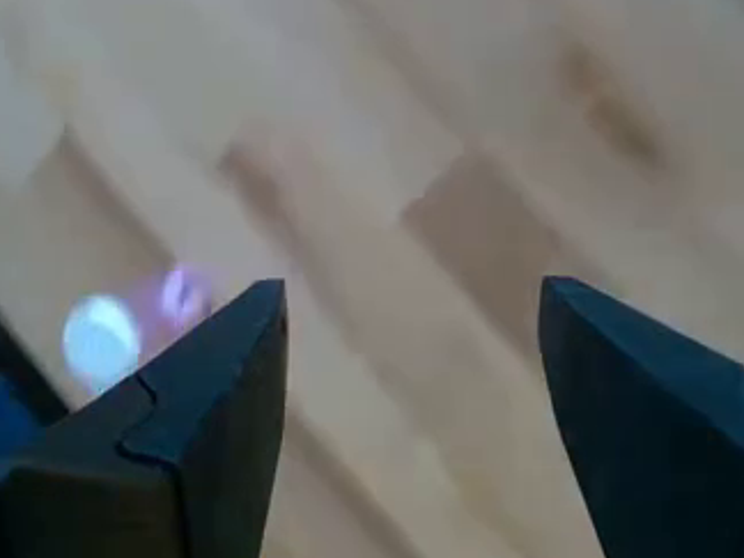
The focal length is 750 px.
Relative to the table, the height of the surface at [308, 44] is 0.0 inches.
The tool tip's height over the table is 6.4 inches.
